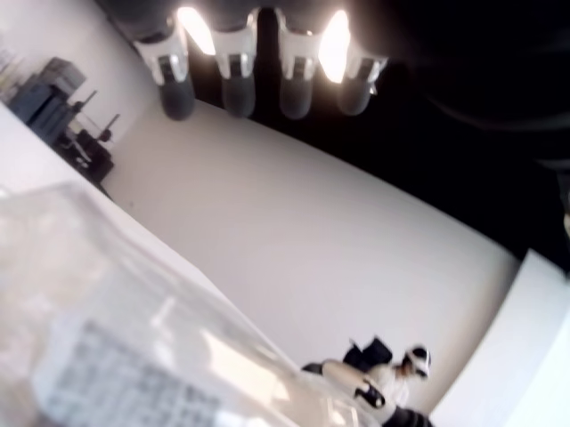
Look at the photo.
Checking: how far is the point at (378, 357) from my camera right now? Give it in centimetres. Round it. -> 251 centimetres
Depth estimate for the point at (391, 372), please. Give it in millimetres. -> 2421 millimetres
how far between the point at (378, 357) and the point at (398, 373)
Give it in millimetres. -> 205 millimetres
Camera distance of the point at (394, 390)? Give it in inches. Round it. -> 91 inches
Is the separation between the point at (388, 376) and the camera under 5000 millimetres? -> Yes
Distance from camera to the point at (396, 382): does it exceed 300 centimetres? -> No
